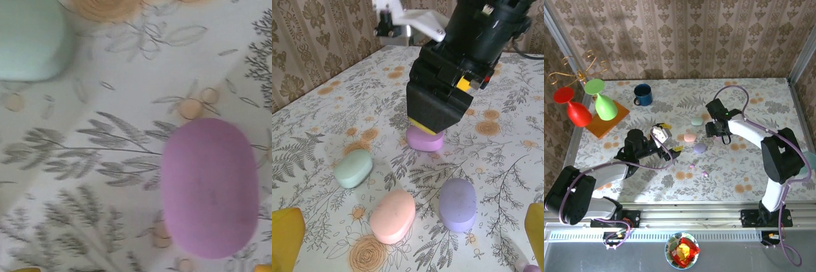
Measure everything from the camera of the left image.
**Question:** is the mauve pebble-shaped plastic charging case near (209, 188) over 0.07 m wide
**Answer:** no

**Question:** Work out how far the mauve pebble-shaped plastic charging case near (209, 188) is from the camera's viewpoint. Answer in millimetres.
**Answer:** Roughly 140 mm.

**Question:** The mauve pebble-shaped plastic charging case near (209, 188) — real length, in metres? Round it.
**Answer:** It measures roughly 0.06 m.

